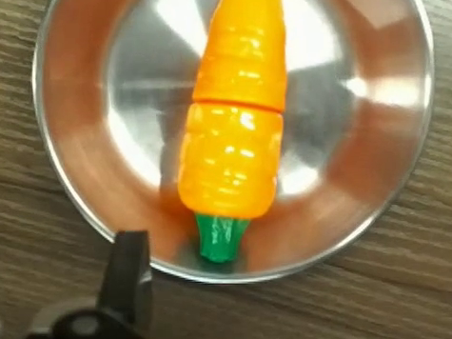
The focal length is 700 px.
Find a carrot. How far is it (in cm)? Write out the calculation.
Location: (236, 121)
Edges: (192, 94), (284, 106)
Apparent span = sqrt((284 - 192)^2 + (106 - 94)^2) = 93 px
Actual span: about 3.2 cm
Distance = focal length * actual span / apparent span = 700 * 3.2 / 93 = 24.1 cm
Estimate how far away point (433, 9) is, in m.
0.271
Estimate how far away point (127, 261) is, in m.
0.139
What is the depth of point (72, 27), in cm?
24.2
